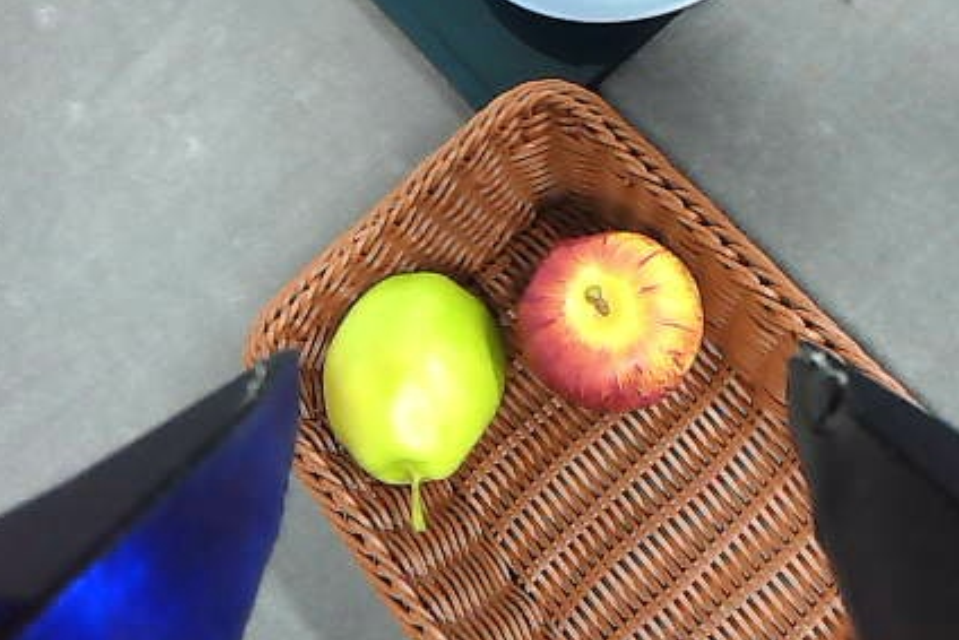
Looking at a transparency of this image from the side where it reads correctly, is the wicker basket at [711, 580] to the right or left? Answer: Right
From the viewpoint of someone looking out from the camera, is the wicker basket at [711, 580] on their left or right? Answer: Right
